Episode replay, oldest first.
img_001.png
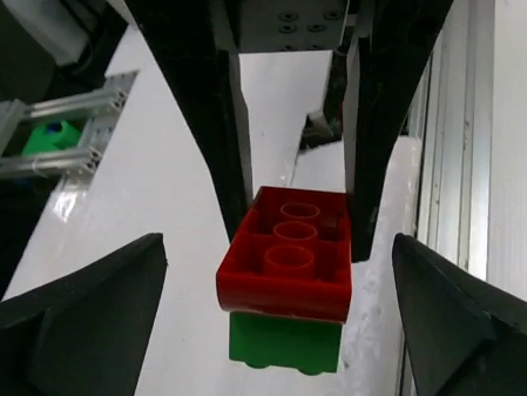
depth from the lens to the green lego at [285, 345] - 124 mm
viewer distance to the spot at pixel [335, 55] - 597 mm
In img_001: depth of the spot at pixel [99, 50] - 2609 mm
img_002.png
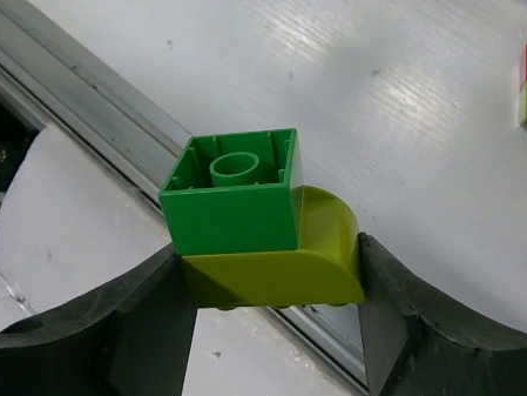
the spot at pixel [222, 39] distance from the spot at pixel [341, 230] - 245 mm
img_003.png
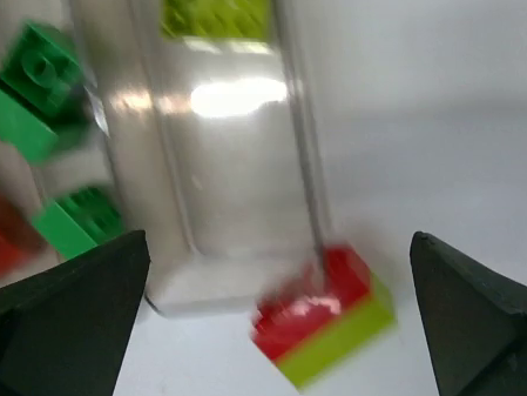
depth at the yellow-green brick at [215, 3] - 200 mm
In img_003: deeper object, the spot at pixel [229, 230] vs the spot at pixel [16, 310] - the spot at pixel [229, 230]
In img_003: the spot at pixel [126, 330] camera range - 136 mm
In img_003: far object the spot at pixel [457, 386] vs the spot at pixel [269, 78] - the spot at pixel [269, 78]
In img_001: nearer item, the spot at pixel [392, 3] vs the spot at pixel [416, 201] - the spot at pixel [392, 3]
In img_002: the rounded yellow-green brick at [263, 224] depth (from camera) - 112 mm
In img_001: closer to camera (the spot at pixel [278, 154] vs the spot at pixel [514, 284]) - the spot at pixel [514, 284]
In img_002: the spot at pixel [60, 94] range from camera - 401 mm
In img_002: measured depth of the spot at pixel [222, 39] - 332 mm
